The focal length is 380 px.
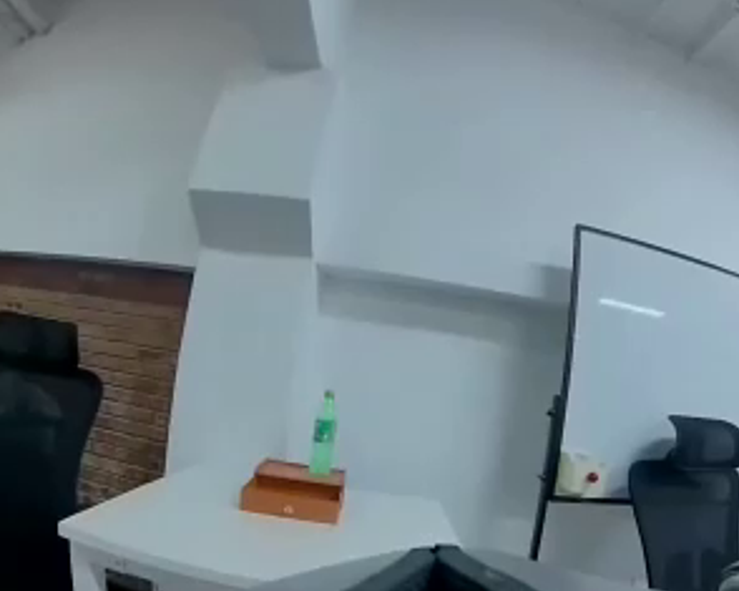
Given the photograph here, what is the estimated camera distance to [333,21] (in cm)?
127.3

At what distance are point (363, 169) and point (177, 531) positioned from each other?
1.23 metres

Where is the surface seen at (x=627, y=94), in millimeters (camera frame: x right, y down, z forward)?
(1152, -1000, 1481)

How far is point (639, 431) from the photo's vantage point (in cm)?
98.4

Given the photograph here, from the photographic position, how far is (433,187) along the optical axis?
1356mm

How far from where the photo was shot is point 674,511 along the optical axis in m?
0.78

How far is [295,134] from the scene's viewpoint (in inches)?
47.88

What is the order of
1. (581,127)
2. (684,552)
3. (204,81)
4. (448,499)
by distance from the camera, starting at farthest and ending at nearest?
(204,81), (581,127), (448,499), (684,552)

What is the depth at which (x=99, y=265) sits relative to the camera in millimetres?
1515

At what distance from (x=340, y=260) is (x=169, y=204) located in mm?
719

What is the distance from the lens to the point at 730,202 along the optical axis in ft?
4.42

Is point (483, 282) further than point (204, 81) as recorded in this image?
No

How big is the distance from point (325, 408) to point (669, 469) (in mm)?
1077

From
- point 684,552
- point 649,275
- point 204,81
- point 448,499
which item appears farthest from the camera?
point 204,81

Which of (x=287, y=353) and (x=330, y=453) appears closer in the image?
(x=330, y=453)

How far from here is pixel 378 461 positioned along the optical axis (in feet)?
4.21

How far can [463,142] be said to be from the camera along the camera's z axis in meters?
1.40

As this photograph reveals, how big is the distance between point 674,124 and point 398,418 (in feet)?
6.16

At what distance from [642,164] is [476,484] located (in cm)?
151.8

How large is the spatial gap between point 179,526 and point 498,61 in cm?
195.2

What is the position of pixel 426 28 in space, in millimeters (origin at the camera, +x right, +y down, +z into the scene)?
(215, -1194, 1556)

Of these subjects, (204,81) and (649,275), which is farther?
(204,81)

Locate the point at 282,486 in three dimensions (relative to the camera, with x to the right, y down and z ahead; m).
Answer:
(-0.241, 0.494, 0.915)
